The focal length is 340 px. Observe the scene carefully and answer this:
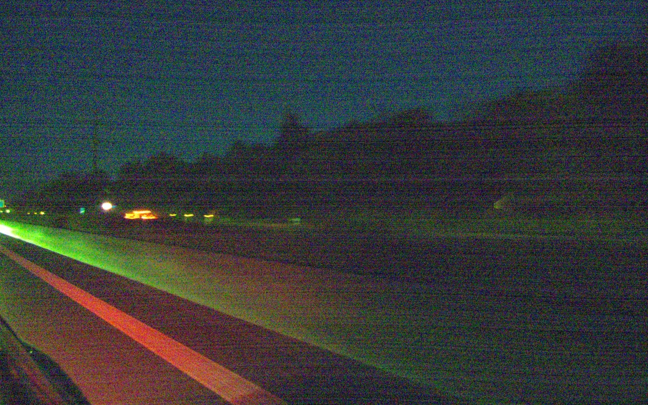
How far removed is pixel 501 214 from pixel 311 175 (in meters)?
18.3

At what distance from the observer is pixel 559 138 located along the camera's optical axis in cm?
2212

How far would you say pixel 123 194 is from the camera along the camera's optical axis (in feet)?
241

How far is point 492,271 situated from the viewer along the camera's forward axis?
299cm

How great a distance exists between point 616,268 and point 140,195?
75531 mm

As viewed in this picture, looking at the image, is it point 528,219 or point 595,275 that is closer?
point 595,275

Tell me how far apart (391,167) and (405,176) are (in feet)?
5.84

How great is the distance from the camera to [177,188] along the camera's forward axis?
6177cm

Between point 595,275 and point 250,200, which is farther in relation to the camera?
point 250,200

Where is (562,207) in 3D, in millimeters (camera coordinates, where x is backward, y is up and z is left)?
(-21941, -398, -15895)

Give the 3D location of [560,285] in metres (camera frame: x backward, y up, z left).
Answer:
(-2.57, -0.63, -1.84)

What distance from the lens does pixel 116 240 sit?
8182 millimetres

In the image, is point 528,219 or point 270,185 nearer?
point 528,219

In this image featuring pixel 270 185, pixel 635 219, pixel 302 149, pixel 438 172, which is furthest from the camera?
pixel 302 149

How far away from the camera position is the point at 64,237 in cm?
1139

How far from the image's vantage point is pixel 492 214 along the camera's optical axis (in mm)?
23248

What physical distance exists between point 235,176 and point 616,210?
44.5 meters

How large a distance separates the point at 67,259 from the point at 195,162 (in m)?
54.6

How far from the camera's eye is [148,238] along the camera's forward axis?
7343mm

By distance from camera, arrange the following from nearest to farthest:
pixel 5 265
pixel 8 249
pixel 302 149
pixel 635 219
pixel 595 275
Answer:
1. pixel 595 275
2. pixel 5 265
3. pixel 8 249
4. pixel 635 219
5. pixel 302 149

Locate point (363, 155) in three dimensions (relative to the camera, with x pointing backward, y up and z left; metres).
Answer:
(-33.61, 4.43, -4.48)

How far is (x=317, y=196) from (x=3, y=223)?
24.2 metres

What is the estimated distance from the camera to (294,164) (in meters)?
41.1
